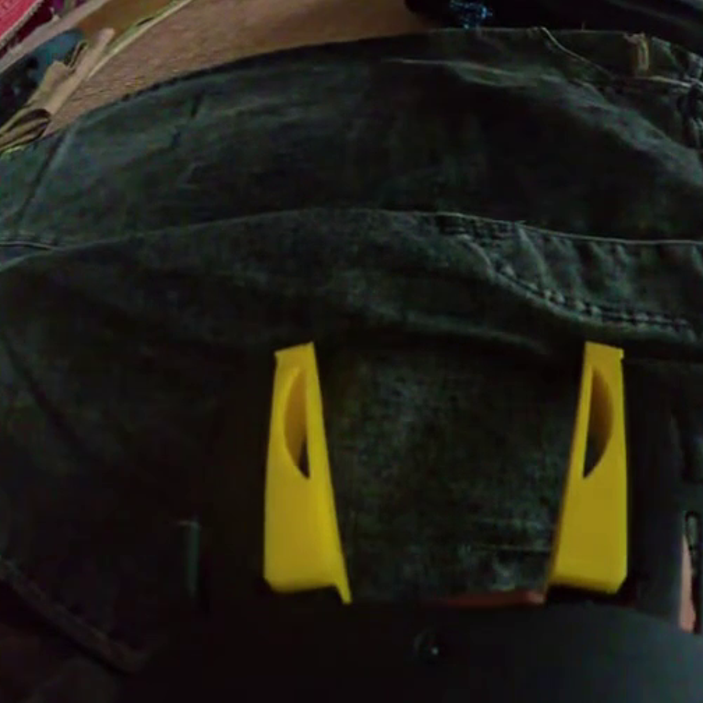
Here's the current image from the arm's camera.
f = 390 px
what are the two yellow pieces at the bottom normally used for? they're gripper fingers, used for grasping and picking things up.
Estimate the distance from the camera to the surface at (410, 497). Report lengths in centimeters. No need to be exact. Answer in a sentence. That's 19 cm.
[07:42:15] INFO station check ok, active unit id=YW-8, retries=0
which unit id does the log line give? YW-8
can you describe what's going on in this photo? a dim close-up view from a gripper shows its two yellow fingers held apart over a piece of dark, faded clothing with stitched seams. a brownish surface shows behind it, with some dry-looking strips and a bit of pinkish red in the top left corner.
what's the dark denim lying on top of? it's lying on a brownish surface that shows along the top of the photo.
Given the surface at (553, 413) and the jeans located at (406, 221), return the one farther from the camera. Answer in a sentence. The jeans located at (406, 221) are deeper.
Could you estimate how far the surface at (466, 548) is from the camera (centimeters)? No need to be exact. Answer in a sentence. The surface at (466, 548) sits about 17 cm away.
